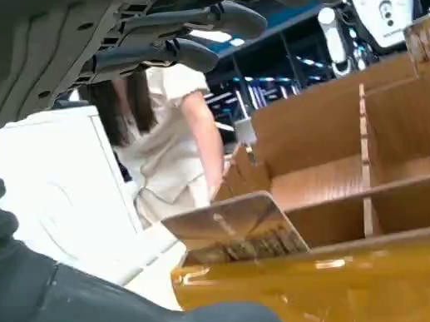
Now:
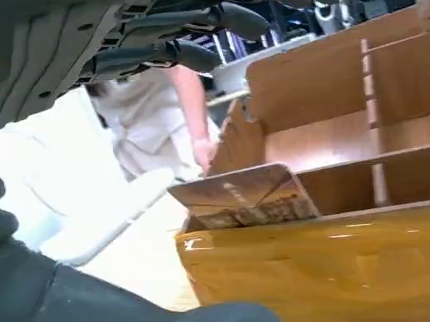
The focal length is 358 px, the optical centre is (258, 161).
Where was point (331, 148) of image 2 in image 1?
[333, 190]
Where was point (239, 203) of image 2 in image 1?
[229, 235]
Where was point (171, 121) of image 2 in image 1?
[190, 171]
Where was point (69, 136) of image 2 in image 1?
[89, 184]
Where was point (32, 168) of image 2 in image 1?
[51, 213]
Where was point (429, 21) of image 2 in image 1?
[421, 65]
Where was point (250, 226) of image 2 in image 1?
[242, 260]
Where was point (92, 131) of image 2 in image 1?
[112, 178]
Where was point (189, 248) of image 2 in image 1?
[184, 284]
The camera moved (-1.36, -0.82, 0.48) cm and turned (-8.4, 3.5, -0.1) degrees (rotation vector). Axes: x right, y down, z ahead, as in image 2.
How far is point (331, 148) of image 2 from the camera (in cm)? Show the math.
In image 1: (333, 190)
Lens distortion: small
Corrected for the turn = (333, 190) rotated by (8.4, -3.5, 0.1) degrees = (310, 137)
Disparity in x = 310 - 331 = -21 px
Pixels from centre = 310 - 258 = 52 px
Depth = (focal length × move right - pixels from centre × move ahead) / disparity = (358 × (-1.36) - 52 × 0.48) / (-21) = (-486.88 - 24.96) / (-21) = -511.84 / (-21) = 24.4 cm
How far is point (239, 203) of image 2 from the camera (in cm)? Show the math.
In image 1: (229, 235)
Lens distortion: small
Corrected for the turn = (229, 235) rotated by (8.4, -3.5, 0.1) degrees = (208, 182)
Disparity in x = 208 - 239 = -31 px
Pixels from centre = 208 - 258 = -50 px
Depth = (focal length × move right - pixels from centre × move ahead) / disparity = (358 × (-1.36) - (-50) × 0.48) / (-31) = (-486.88 - (-24)) / (-31) = -462.88 / (-31) = 14.9 cm
